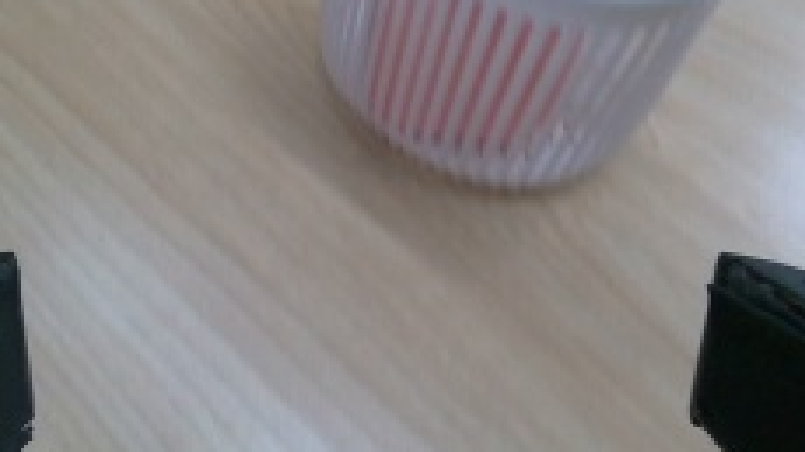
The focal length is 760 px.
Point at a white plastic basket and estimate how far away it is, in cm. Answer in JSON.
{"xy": [502, 61], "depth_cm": 21.1}
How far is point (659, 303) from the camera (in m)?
0.24
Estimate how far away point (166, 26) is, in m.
0.31
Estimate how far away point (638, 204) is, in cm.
26.7
